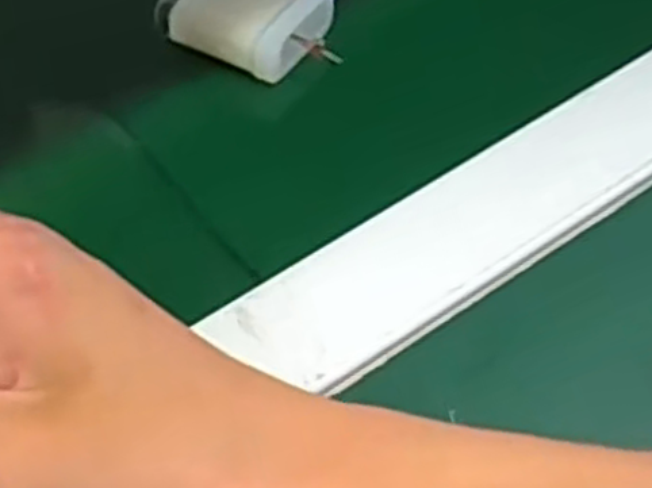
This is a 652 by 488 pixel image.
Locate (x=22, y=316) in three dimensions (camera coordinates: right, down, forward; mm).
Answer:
(-64, 15, 208)

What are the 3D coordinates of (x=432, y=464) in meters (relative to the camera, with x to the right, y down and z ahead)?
(0.022, 0.047, 0.219)

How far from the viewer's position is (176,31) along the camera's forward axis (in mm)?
369

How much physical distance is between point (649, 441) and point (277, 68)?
0.567 feet

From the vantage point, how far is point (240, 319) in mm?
298

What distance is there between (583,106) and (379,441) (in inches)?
6.98

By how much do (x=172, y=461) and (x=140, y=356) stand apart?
0.02 metres

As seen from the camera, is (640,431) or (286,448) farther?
(640,431)

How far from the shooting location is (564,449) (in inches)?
8.98

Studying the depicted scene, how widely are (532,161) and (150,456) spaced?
0.19 meters

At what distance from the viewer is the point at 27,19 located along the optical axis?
105.0 cm

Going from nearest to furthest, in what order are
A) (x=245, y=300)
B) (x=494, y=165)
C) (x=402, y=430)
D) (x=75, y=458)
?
(x=75, y=458) < (x=402, y=430) < (x=245, y=300) < (x=494, y=165)

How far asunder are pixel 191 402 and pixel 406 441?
4.8 centimetres

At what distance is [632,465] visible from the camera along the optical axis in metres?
0.22

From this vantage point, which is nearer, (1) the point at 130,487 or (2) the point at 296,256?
(1) the point at 130,487

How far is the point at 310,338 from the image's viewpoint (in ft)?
0.97

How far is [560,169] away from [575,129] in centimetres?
2.0

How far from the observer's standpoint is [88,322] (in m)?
0.21

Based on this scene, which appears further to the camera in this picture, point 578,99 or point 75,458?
point 578,99

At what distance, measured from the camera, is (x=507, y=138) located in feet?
1.16

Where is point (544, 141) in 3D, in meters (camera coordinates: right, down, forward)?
(0.072, -0.034, 0.349)

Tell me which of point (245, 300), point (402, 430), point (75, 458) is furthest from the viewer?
point (245, 300)

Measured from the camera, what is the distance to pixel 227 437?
0.21 meters
